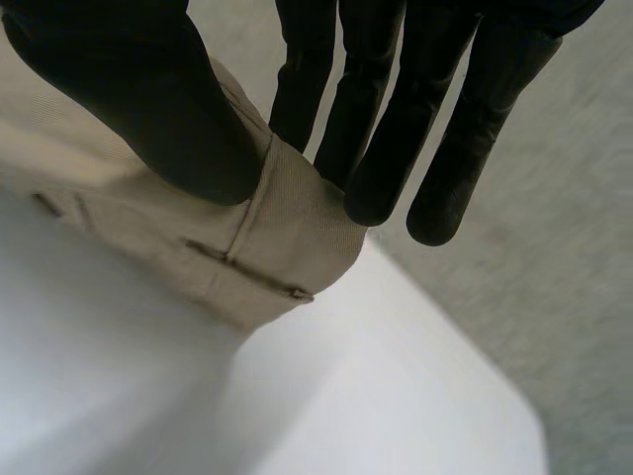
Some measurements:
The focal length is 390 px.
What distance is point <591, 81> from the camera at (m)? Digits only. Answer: 0.526
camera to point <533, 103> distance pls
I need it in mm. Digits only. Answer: 560
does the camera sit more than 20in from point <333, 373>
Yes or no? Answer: No.
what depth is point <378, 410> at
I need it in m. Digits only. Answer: 0.374
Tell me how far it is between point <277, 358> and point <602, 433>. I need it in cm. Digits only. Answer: 57.0
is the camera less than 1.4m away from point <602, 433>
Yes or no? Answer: Yes.
